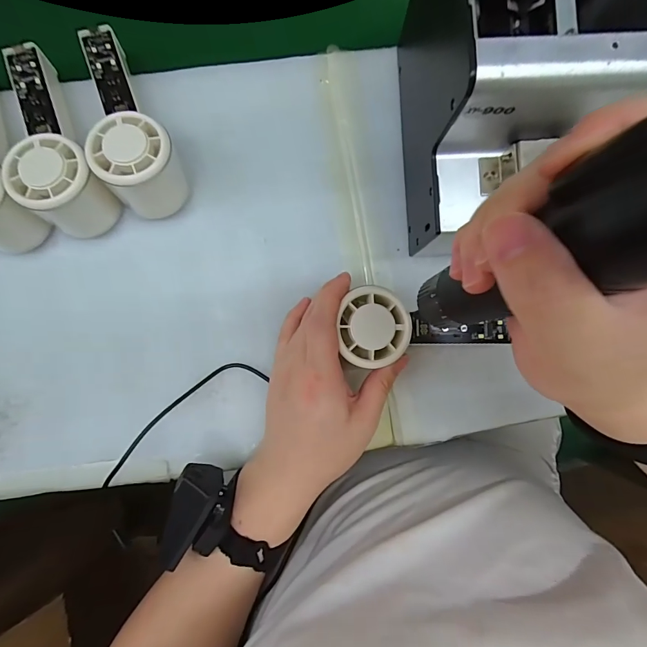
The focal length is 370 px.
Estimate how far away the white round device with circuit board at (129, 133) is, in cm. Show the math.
Endpoints: (77, 31), (175, 213)
Real span ≈ 16.1 cm
Apparent span = √((175 - 77)² + (213 - 31)²) = 207 px
Depth = focal length × real span / apparent span = 370 × 16.1 / 207 = 28.8 cm
